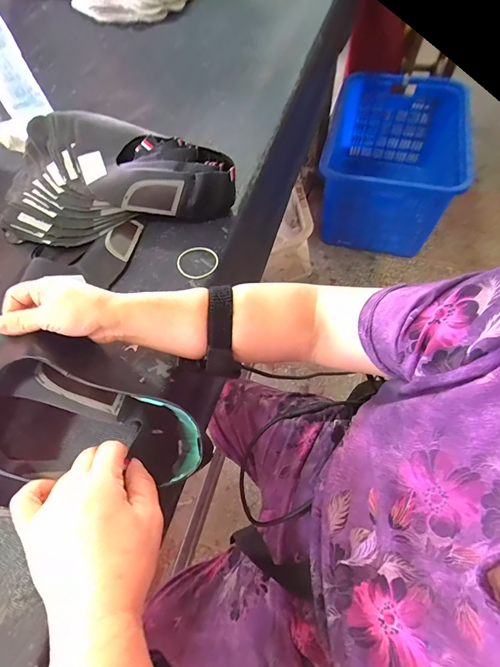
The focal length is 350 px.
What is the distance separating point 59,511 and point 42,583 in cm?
3.7

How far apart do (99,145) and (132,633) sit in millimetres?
529

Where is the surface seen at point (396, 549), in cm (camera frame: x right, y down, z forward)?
(9.1, 13.4, 21.5)

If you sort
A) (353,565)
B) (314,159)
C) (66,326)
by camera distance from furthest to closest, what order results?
(314,159)
(66,326)
(353,565)

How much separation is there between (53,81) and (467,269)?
1374mm

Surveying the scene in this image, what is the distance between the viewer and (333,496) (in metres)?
0.259

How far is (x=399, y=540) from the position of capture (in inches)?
8.59

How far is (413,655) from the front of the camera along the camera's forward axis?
188mm

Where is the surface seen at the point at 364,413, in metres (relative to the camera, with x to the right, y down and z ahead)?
(0.093, 0.065, 0.281)

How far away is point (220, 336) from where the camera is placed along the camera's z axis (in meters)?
0.299

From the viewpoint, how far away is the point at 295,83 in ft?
2.120

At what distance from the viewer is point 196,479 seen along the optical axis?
3.062 ft

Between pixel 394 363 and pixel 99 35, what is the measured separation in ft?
3.329

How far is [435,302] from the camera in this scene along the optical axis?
22.7 cm

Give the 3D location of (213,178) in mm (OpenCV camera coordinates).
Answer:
(-45, -190, 425)

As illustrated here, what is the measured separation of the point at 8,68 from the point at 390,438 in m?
0.708

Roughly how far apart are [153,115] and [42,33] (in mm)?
512

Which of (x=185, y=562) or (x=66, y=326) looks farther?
(x=185, y=562)

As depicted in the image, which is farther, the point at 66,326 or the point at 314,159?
the point at 314,159

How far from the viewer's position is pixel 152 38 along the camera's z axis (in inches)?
32.96

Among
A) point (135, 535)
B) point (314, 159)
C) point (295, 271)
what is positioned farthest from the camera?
point (314, 159)

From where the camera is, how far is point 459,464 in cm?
20.9

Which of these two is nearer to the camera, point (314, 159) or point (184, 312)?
point (184, 312)
